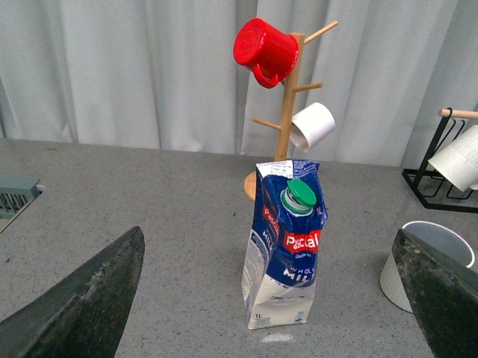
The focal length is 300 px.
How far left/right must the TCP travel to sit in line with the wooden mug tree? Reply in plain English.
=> About 0.075 metres to the right.
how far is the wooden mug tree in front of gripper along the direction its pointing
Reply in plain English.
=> That'd be 0.409 metres.
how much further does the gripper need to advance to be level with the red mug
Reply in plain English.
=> The red mug is 0.357 metres ahead.
